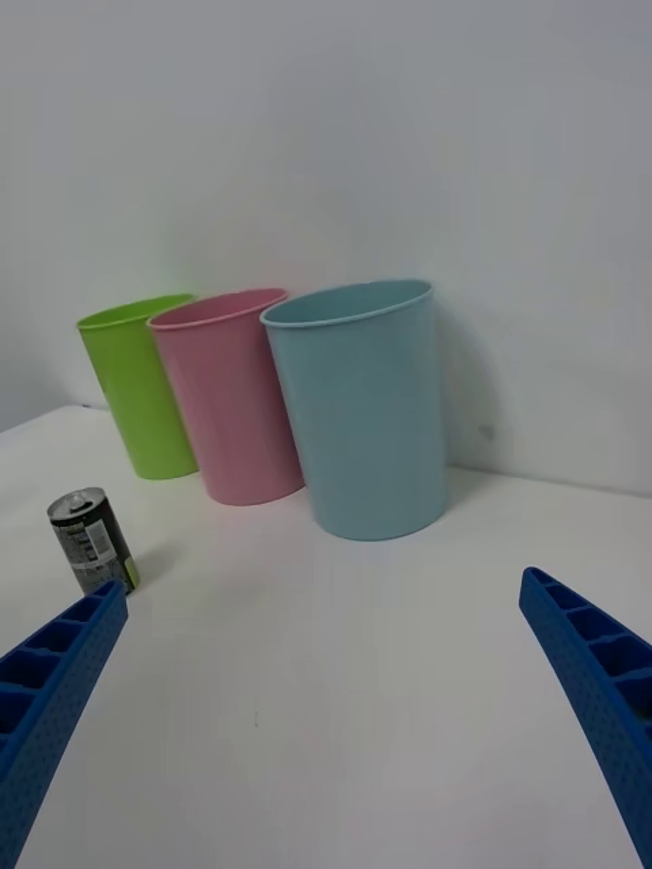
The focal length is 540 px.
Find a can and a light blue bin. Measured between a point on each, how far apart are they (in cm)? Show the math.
Can: at (91, 541), depth ≈ 47.8 cm
Light blue bin: at (364, 408), depth ≈ 46.4 cm
Gap in the image plane ≈ 27.1 cm
Depth gap = 47.8 − 46.4 = 1.4 cm
Straight-line distance = √(gap in the image plane² + depth gap²) = √(27.1² + 1.4²) = 27.1 cm
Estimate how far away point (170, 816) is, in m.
0.314
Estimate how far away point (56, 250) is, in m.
0.917
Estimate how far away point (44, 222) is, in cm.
89.7
